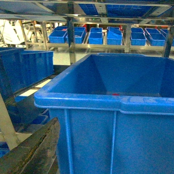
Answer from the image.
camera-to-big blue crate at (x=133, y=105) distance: 178 mm
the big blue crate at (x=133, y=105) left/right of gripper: right
